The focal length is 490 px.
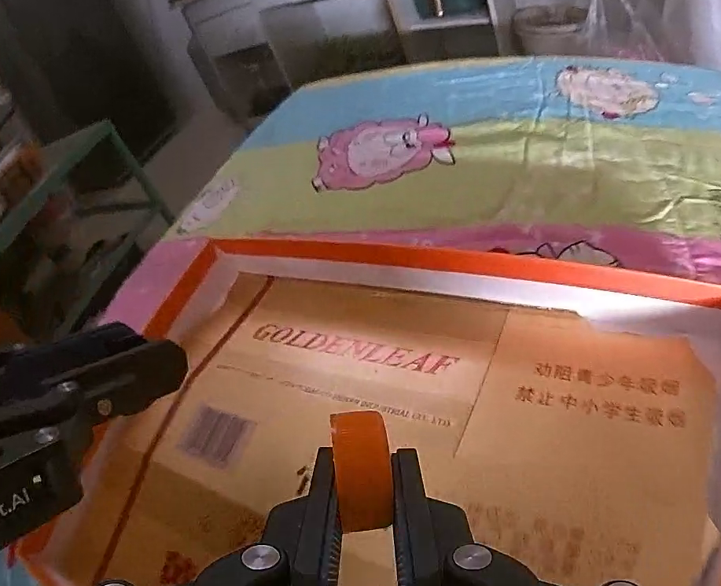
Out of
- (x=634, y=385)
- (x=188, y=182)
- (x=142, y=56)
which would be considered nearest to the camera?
(x=634, y=385)

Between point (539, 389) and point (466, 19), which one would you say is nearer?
point (539, 389)

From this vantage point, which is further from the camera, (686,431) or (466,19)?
(466,19)

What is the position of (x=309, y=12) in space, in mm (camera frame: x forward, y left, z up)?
(1733, 210, 1145)

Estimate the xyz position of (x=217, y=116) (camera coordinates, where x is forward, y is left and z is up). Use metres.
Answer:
(2.476, 0.783, 0.978)

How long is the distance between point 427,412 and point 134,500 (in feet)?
0.513

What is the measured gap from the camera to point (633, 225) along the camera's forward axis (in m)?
0.241

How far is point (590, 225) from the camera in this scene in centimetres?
25.1

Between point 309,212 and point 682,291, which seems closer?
point 682,291

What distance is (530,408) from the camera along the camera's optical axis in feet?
0.612

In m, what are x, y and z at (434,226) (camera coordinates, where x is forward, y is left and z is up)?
(0.289, -0.044, 0.041)

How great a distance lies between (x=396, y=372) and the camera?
0.220 metres

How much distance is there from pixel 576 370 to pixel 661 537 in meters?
0.081

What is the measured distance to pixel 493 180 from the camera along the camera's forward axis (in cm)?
30.3

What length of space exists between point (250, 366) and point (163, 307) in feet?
0.232

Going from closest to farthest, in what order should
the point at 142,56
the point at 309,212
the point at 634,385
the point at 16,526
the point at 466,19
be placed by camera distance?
the point at 16,526, the point at 634,385, the point at 309,212, the point at 466,19, the point at 142,56

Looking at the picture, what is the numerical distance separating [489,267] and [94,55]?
272.2cm

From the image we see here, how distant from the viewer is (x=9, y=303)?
1.617m

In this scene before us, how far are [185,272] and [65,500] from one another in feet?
0.694

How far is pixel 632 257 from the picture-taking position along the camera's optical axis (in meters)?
0.227

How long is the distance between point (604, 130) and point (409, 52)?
1430 mm

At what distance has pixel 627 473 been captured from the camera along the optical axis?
0.501 ft

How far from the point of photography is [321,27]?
180.4 centimetres
